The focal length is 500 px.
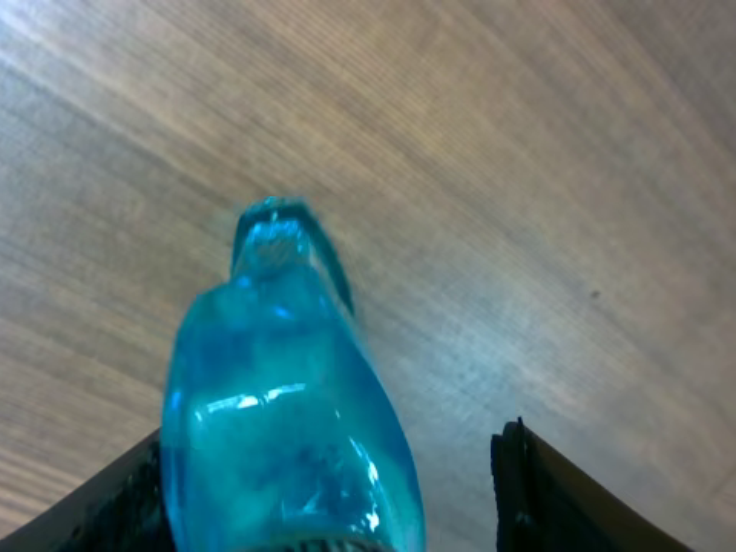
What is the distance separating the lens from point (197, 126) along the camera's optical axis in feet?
0.57

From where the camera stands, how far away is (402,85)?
7.62 inches

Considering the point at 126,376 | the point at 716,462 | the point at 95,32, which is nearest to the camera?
the point at 95,32

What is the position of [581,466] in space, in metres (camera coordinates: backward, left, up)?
(-0.272, -0.115, -0.103)

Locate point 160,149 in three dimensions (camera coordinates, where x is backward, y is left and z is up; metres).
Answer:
(-0.173, 0.074, 0.045)

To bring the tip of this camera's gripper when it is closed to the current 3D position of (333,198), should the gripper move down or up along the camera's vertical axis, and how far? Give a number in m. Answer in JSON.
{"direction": "up", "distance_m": 0.064}

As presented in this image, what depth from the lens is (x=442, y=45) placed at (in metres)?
0.20

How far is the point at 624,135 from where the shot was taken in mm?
230

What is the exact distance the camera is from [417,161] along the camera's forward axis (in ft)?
0.67

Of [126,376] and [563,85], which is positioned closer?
[126,376]

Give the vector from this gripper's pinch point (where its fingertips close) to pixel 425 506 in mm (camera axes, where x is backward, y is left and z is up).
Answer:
(-152, -34, -80)

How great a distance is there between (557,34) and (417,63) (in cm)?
6.3

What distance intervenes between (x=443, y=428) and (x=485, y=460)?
0.107ft

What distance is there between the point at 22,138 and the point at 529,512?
0.18m

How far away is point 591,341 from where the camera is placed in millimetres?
253

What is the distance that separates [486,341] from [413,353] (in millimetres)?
37

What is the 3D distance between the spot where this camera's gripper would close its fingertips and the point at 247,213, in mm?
116

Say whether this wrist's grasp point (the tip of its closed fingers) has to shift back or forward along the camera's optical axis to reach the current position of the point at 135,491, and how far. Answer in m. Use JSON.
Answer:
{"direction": "back", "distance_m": 0.025}

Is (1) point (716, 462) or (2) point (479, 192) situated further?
(1) point (716, 462)

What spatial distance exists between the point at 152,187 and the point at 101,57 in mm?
45

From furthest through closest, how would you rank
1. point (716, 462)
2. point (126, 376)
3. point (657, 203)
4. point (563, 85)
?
point (716, 462)
point (657, 203)
point (563, 85)
point (126, 376)

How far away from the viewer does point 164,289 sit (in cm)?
18.5

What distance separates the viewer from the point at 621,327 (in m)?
0.26

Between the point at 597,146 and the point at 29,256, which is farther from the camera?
the point at 597,146

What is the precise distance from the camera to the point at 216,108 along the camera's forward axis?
0.17 meters

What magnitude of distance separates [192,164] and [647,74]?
201 mm

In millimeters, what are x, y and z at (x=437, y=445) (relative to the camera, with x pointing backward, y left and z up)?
(-240, -33, -81)
